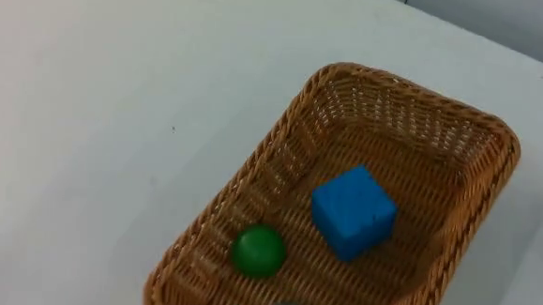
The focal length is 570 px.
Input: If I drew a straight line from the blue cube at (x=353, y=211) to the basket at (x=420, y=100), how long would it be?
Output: around 13.3 cm
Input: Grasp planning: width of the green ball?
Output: around 4.3 cm
